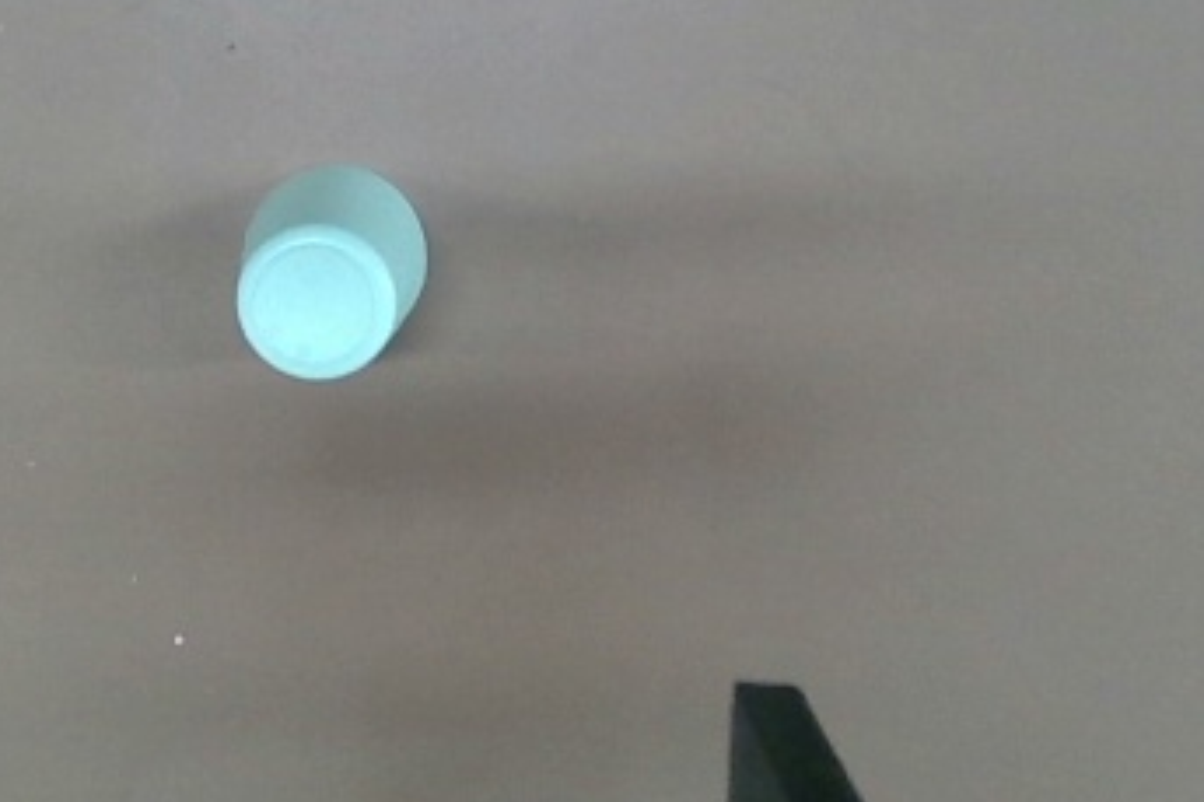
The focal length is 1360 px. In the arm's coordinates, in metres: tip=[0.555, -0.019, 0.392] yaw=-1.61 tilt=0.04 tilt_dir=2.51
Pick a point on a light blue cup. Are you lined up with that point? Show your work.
Light blue cup: at (337, 243)
Spot straight below the gripper: (420, 229)
Gap right in the image ≈ -0.026 m
Gap up in the image ≈ 0.008 m
Image right, in the arm's axes = (cos(yaw), sin(yaw)) = (cos(-1.61), sin(-1.61)) = (-0.039, -0.999)
Image up, in the arm's axes = (-sin(yaw), cos(yaw)) = (0.999, -0.039)
Move = gap right * image right + gap up * image up = -0.026 * (-0.039, -0.999) + 0.008 * (0.999, -0.039) = (0.009, 0.026) m
New position = tip + move = (0.555, -0.019) + (0.009, 0.026) = (0.564, 0.007) m
Distance to move = sqrt(0.009^2 + 0.026^2) = 0.028 m
Lined up (within 0.02 m)? 0.028 >= 0.02, so no
